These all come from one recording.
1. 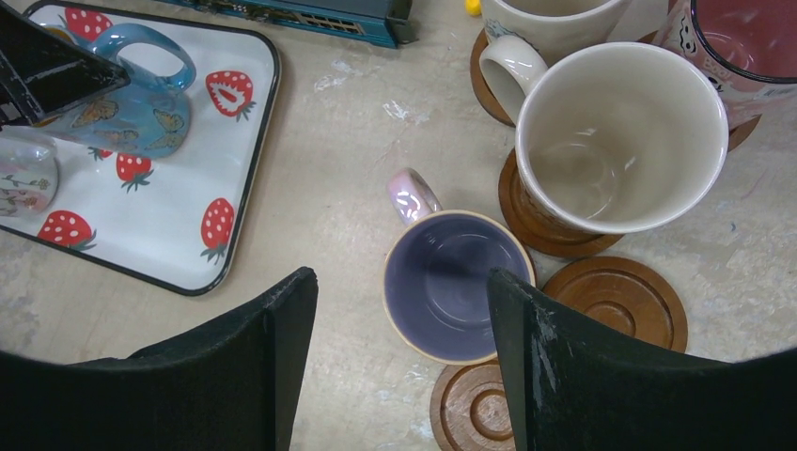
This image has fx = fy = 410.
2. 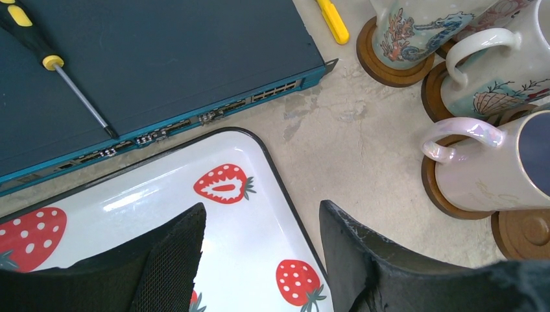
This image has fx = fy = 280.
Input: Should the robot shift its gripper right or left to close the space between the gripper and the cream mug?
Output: Right.
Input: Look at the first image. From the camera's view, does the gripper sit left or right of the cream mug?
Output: Left.
